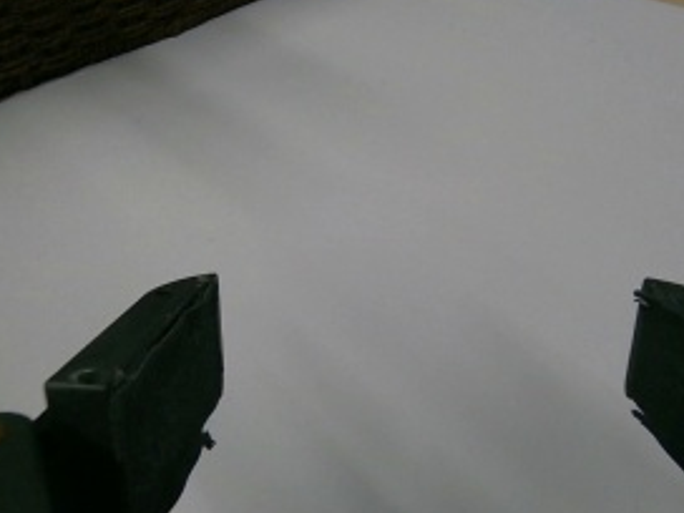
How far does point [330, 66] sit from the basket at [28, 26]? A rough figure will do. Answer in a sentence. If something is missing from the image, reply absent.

The direct distance between the basket at [28, 26] and point [330, 66] works out to 18 cm.

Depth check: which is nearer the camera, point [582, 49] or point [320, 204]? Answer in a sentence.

Comparing point [582, 49] and point [320, 204], the smaller distance from the camera belongs to point [320, 204].

